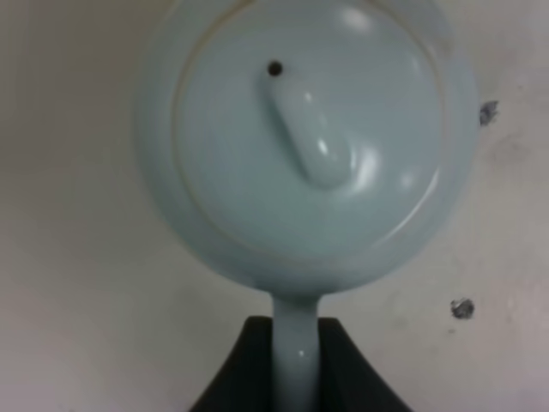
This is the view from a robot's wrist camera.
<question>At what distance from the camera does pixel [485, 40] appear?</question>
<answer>0.219 meters</answer>
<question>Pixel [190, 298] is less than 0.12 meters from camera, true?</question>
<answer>no</answer>
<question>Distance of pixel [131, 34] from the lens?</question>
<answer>0.239 meters</answer>
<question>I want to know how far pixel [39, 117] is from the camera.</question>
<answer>0.249 meters</answer>
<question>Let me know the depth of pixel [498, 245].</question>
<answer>0.226 meters</answer>
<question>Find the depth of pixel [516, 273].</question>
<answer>0.226 meters</answer>
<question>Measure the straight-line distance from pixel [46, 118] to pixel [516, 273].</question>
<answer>0.224 meters</answer>
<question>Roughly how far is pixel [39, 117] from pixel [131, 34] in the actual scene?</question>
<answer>0.060 meters</answer>
